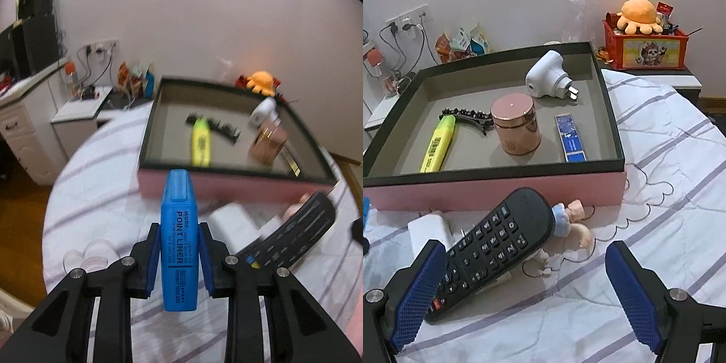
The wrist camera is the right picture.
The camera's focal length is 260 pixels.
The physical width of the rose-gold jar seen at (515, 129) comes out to 4.4 cm.
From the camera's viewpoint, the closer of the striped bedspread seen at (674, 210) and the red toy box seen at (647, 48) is the striped bedspread.
